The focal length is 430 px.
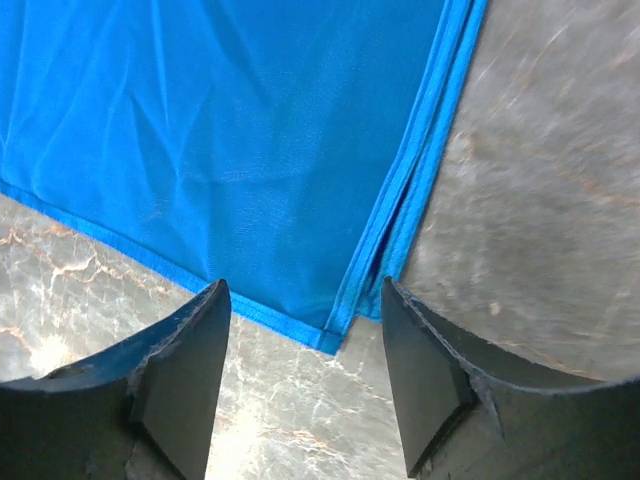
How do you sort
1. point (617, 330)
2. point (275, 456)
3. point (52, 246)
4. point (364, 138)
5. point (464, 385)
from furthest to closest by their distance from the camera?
point (52, 246) → point (275, 456) → point (364, 138) → point (617, 330) → point (464, 385)

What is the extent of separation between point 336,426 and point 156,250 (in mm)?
125

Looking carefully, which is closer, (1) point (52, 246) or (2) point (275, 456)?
(2) point (275, 456)

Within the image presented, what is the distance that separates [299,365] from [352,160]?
0.094 meters

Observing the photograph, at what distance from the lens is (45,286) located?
0.868 ft

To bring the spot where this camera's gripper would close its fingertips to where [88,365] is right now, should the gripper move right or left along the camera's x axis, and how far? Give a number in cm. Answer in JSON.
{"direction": "left", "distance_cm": 3.7}

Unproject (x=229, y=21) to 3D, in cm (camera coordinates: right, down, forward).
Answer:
(-4.1, -9.9, 19.5)

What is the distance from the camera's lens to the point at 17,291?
0.909 feet

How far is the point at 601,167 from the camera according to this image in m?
0.144

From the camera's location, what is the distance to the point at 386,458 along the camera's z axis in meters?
0.183

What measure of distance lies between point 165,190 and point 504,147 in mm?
157

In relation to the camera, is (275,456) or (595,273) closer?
(595,273)

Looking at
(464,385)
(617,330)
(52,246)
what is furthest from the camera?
(52,246)

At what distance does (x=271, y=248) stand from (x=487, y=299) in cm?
9.2

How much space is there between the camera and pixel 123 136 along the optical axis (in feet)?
0.743

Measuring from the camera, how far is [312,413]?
195 millimetres

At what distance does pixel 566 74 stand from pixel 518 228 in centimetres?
5.3

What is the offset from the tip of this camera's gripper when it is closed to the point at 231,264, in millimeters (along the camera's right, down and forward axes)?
(-37, -6, 56)

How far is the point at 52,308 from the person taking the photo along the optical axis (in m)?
0.264

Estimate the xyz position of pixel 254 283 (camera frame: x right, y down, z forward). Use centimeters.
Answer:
(-3.1, 2.0, 20.0)

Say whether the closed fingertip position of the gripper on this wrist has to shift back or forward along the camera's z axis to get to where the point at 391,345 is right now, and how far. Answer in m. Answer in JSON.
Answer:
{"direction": "back", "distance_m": 0.018}

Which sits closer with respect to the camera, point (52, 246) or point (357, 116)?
point (357, 116)

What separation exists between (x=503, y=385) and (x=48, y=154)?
0.277 m

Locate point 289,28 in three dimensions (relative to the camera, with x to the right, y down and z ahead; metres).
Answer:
(-0.013, -0.090, 0.183)

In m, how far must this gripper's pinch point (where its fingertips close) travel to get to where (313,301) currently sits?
0.041

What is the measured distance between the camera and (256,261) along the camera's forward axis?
19.9 centimetres

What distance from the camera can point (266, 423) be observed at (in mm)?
206
